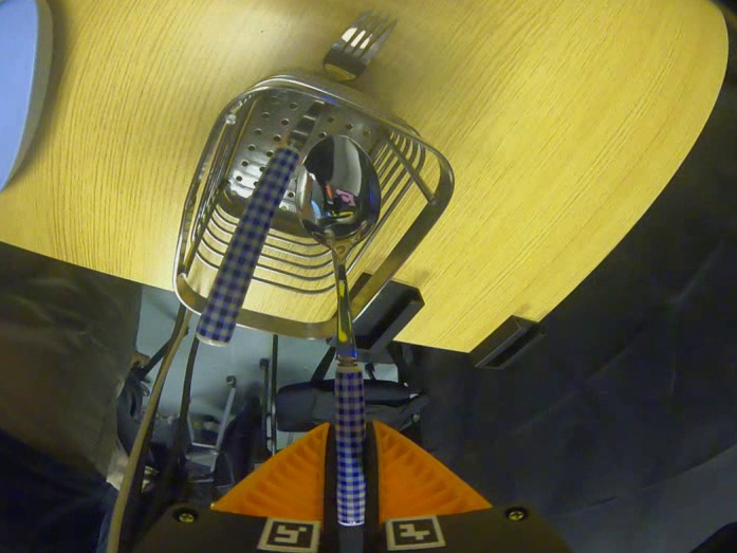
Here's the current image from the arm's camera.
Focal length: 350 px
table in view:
true
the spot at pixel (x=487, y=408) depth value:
58.4 centimeters
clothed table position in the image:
not visible
